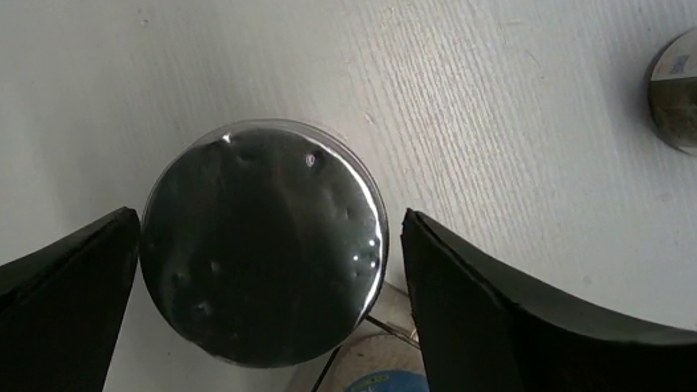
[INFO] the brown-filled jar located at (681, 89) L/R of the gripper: Right.
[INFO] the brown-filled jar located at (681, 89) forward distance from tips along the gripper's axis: 8.3 cm.
